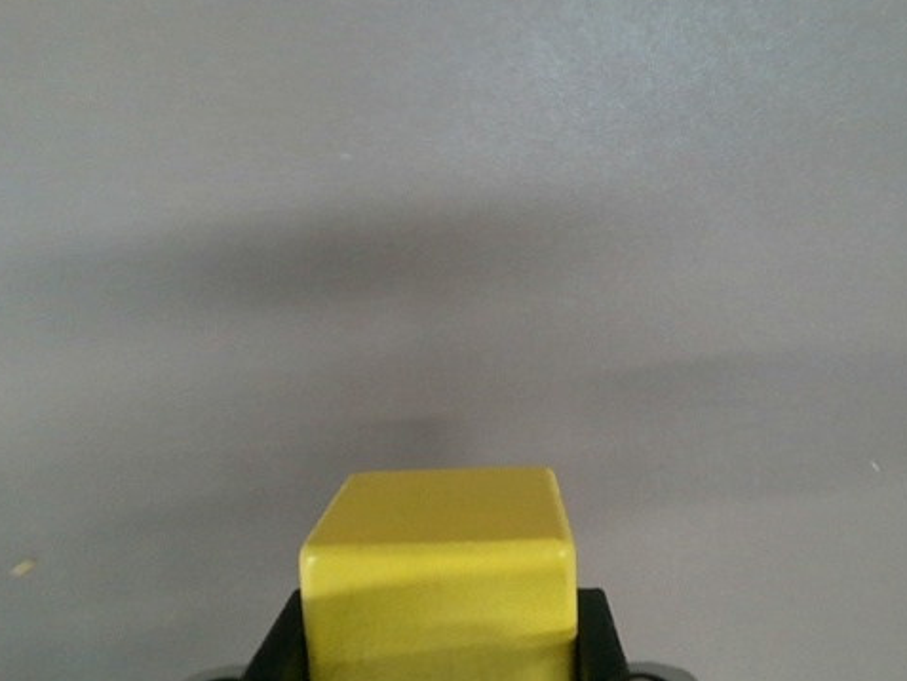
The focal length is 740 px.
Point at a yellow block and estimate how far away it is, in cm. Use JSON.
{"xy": [440, 575], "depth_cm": 13.0}
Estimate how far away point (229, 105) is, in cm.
22.9
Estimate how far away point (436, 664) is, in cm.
13.2
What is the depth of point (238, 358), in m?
0.250
